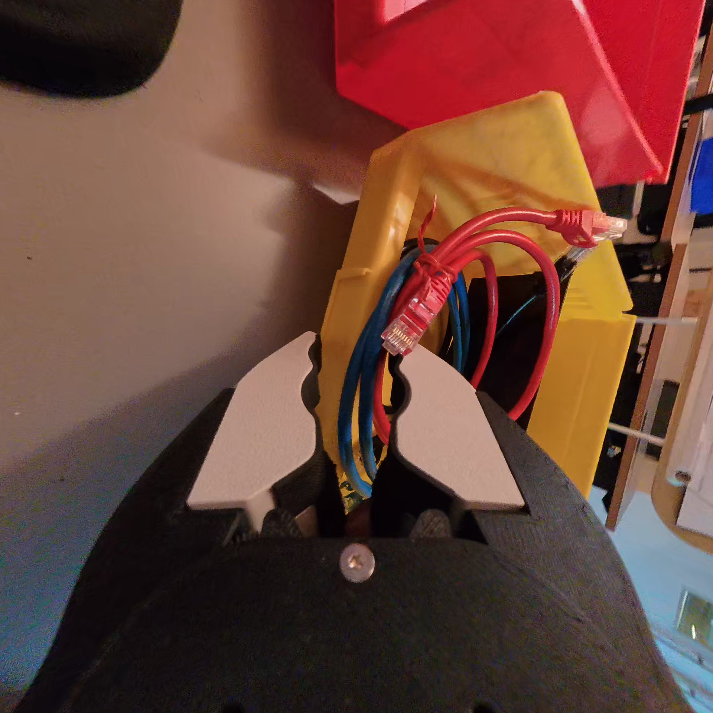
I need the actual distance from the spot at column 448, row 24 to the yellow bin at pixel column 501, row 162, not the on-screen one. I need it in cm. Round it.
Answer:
5 centimetres
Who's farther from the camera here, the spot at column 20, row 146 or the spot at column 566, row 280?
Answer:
the spot at column 566, row 280
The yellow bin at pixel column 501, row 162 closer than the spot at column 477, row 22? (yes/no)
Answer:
no
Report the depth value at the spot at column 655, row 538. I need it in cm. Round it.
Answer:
327 centimetres
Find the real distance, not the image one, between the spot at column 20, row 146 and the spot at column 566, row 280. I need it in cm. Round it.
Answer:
26 centimetres
